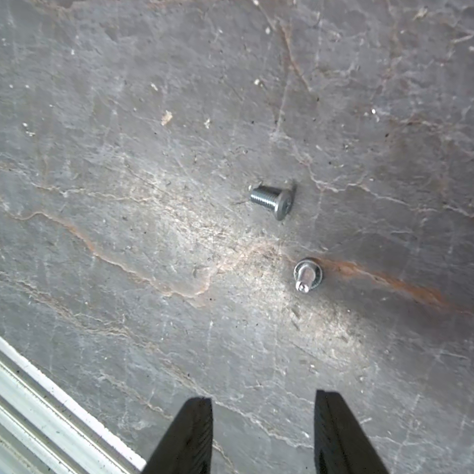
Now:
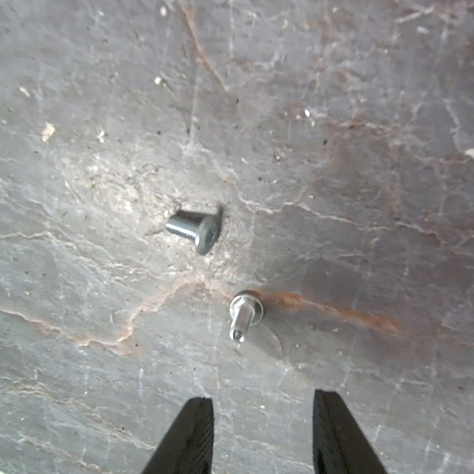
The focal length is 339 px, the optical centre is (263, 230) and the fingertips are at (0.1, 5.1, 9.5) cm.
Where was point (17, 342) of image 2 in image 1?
[113, 288]
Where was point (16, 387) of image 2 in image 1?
[106, 329]
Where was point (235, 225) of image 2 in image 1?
[305, 200]
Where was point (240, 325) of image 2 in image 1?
[300, 288]
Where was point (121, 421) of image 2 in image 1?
[188, 368]
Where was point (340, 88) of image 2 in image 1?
[402, 92]
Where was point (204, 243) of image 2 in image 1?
[280, 213]
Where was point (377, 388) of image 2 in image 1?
[418, 357]
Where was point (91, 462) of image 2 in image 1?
[156, 404]
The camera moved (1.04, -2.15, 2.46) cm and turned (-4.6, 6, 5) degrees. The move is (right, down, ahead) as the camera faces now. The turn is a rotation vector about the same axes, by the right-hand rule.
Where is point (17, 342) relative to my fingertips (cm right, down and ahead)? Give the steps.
Same point in image 1: (113, 288)
Lens distortion: small
Corrected for the turn = (113, 288) rotated by (4.6, -6, -5) degrees = (75, 278)
Parallax in y = 278 - 342 = -64 px
Pixels from centre = 278 - 230 = 48 px
Depth = (focal length * move down - pixels from centre * move ahead) / parallax = (339 * (-2.15) - 48 * 2.46) / (-64) = (-728.85 - 118.08) / (-64) = -846.93 / (-64) = 13.2 cm
Right of the camera ≈ -9.6 cm
Down from the camera ≈ 4.1 cm
From the fingertips = (right, down, depth) - fingertips = (-9.6, 4.1, 13.2) - (0.1, 5.1, 9.5) = (-9.7, -1.0, 3.7) cm
Between the fingers? no
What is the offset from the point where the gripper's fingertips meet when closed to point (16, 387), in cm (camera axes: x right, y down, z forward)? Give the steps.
Same point in image 1: (106, 329)
Lens distortion: small
Corrected for the turn = (106, 329) rotated by (4.6, -6, -5) degrees = (73, 320)
Parallax in y = 320 - 387 = -67 px
Pixels from centre = 320 - 230 = 90 px
Depth = (focal length * move down - pixels from centre * move ahead) / parallax = (339 * (-2.15) - 90 * 2.46) / (-67) = (-728.85 - 221.4) / (-67) = -950.25 / (-67) = 14.2 cm
Right of the camera ≈ -10.4 cm
Down from the camera ≈ 6.2 cm
From the fingertips = (right, down, depth) - fingertips = (-10.4, 6.2, 14.2) - (0.1, 5.1, 9.5) = (-10.5, 1.1, 4.7) cm
Between the fingers? no
